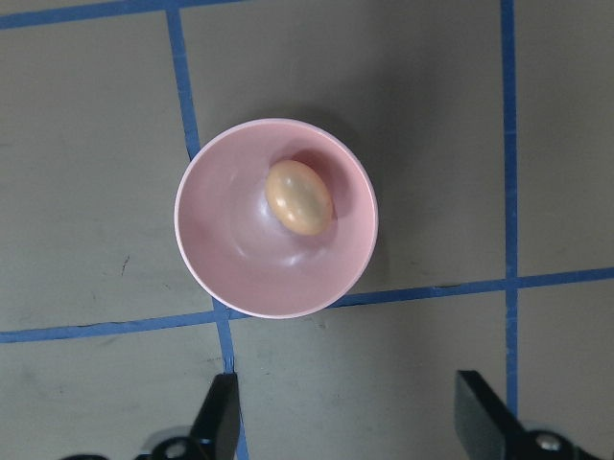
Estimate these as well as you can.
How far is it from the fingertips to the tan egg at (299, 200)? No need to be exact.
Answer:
17 cm
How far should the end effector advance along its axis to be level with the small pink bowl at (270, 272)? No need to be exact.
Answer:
18 cm
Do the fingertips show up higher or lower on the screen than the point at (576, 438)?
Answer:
higher
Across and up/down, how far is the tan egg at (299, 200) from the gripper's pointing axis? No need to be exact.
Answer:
left 2 cm; up 6 cm
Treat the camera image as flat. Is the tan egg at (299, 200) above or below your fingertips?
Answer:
above
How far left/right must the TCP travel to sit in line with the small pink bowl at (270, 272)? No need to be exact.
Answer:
left 4 cm
